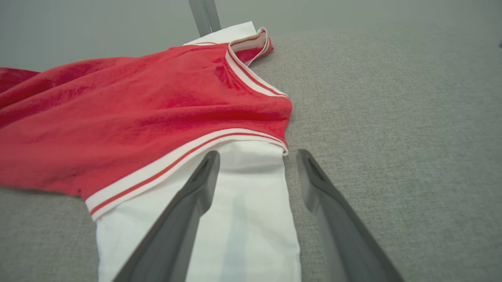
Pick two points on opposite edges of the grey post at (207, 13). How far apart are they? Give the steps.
True span ~ 7.2 cm
Endpoints: (194, 18), (217, 11)
Span in pixels = sqrt((217 - 194)**2 + (18 - 11)**2) = 24 px
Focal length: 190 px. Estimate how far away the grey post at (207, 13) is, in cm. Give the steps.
Depth = focal length * true span / span in pixels = 190 * 7.2 / 24 = 57.0 cm
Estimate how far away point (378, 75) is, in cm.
20.5
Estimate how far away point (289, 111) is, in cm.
16.9
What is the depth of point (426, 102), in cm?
17.1
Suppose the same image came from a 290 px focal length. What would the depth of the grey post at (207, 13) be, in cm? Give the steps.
Depth = focal length * true span / span in pixels = 290 * 7.2 / 24 = 87.0 cm
